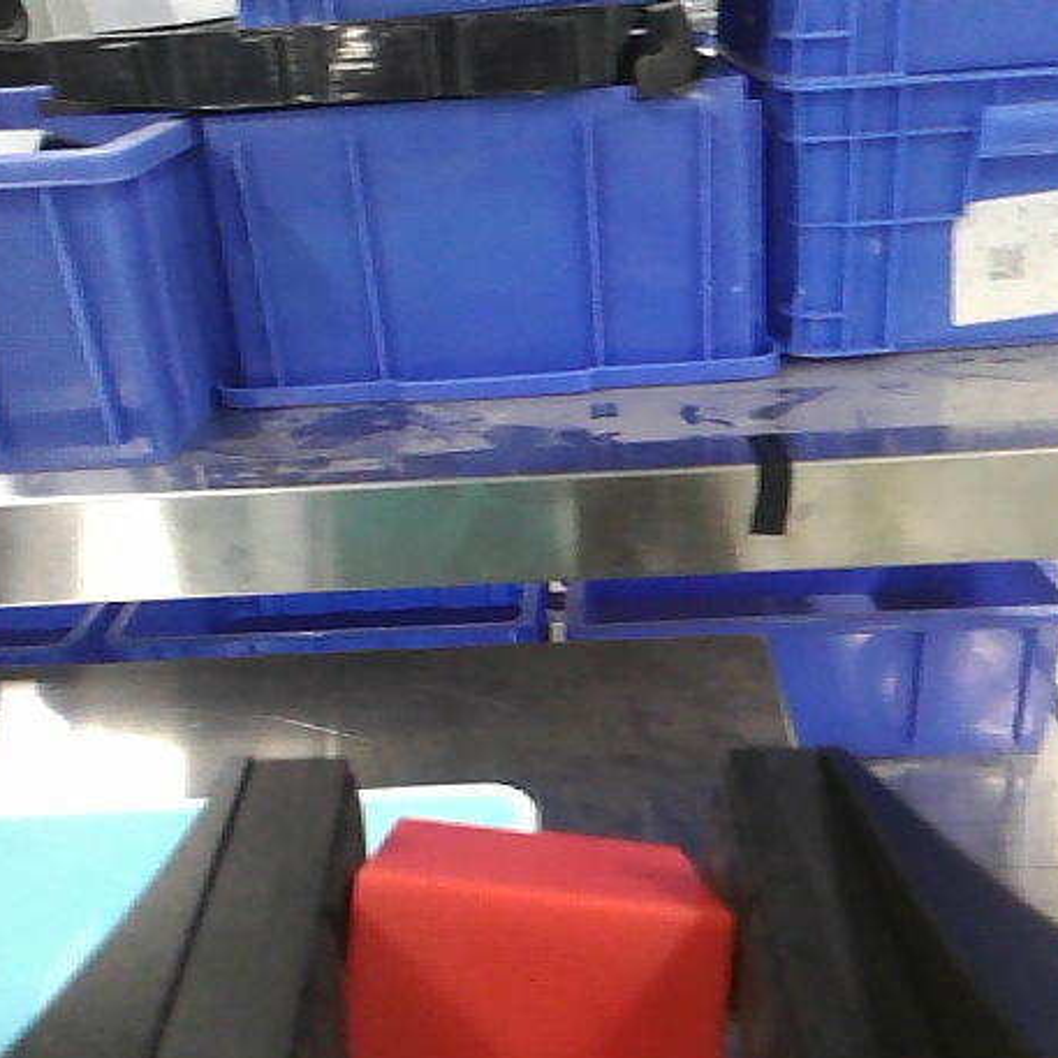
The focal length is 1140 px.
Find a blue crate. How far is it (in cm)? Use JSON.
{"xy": [508, 244], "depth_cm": 69.6}
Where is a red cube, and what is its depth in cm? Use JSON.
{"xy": [538, 971], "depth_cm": 10.3}
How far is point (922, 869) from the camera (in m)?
0.091
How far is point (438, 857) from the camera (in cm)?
10.7
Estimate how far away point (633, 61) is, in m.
0.658
